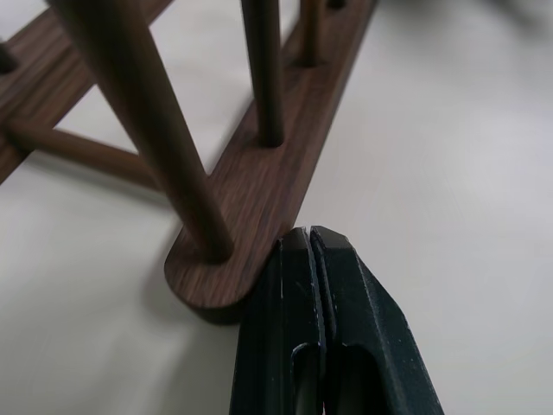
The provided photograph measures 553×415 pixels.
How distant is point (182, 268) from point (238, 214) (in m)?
0.020

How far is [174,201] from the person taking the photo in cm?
6.6

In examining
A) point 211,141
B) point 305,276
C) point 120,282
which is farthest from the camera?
point 211,141

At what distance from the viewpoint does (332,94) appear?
118mm

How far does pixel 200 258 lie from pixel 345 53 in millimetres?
94

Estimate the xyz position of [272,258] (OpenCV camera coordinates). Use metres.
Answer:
(-0.001, 0.012, 0.081)

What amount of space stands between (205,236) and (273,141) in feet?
0.142

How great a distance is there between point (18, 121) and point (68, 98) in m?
0.021

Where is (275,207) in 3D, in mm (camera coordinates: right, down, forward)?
(-1, -1, 94)

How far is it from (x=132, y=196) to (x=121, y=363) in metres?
0.051

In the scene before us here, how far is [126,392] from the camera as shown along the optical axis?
8.4 centimetres

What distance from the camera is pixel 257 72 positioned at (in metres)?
0.091

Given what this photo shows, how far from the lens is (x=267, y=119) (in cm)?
10.1

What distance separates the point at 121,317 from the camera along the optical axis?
0.301 ft

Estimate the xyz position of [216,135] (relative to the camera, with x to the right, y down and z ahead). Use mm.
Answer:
(-22, -27, 127)

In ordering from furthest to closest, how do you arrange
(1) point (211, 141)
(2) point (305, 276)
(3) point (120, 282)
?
(1) point (211, 141), (3) point (120, 282), (2) point (305, 276)

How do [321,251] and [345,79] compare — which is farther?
[345,79]

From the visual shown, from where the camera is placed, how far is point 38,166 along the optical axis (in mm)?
120

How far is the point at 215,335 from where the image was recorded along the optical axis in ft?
0.301

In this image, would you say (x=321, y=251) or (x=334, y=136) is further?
(x=334, y=136)

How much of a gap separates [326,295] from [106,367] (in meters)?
0.062

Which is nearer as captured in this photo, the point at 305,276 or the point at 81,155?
the point at 305,276

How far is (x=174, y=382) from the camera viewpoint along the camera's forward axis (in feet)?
0.283
